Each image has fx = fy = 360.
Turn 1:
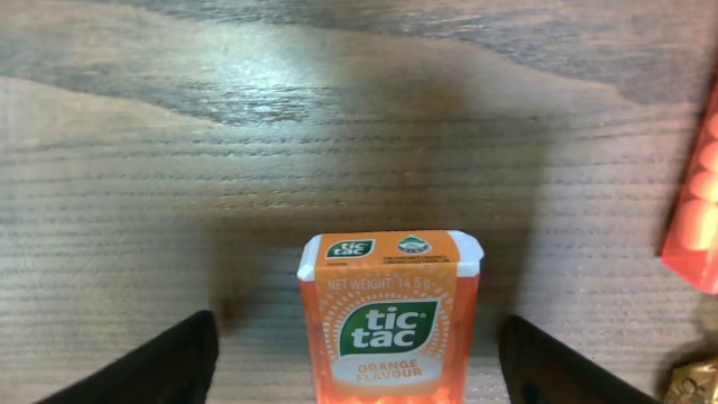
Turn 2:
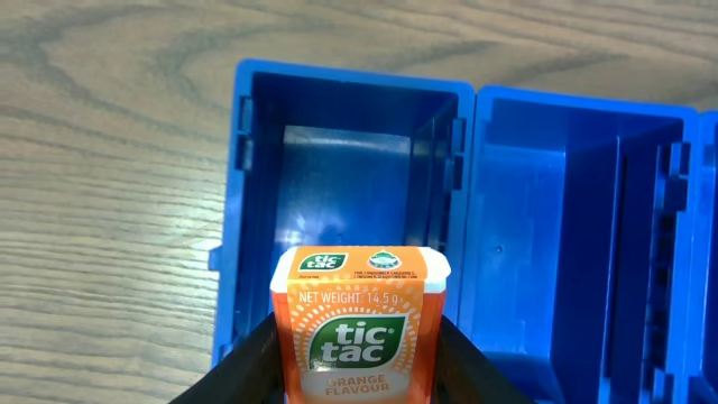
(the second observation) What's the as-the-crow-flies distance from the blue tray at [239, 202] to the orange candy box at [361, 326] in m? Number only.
0.087
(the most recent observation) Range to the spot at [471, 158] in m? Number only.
0.147
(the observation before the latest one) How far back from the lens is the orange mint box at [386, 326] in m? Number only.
0.075
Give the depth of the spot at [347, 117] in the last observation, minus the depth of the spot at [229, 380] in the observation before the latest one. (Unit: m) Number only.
0.091
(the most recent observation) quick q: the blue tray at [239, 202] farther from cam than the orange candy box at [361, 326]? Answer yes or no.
Yes
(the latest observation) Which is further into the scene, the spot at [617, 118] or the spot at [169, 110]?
spot at [169, 110]
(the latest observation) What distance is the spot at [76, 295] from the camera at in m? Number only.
0.218
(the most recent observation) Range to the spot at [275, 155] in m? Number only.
0.198
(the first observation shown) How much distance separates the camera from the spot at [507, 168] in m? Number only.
0.079
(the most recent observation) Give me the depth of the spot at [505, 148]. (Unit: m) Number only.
0.225
